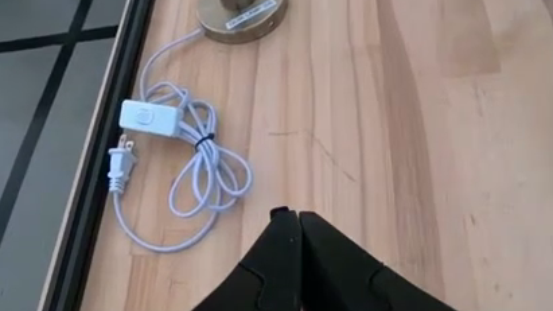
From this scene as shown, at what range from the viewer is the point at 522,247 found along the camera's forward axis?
292mm

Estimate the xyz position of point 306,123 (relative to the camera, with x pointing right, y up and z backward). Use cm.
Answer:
(2.5, 2.8, -37.7)

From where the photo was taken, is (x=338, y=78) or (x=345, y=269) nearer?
(x=345, y=269)

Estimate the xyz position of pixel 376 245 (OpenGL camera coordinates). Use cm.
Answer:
(7.1, -6.5, -31.4)

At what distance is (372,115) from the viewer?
0.366 metres

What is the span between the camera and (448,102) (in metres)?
0.355

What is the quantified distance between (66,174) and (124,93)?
1.241 metres

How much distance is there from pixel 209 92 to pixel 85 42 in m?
1.658

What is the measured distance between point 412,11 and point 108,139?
0.305 metres

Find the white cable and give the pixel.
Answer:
(207, 160)

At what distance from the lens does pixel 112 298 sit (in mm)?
339

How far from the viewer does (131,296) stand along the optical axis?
337 millimetres

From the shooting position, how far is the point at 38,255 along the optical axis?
1379mm

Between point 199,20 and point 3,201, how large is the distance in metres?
1.433

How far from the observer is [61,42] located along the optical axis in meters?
1.875

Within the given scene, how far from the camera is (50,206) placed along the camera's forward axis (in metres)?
1.460

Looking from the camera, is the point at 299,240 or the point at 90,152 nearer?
the point at 299,240
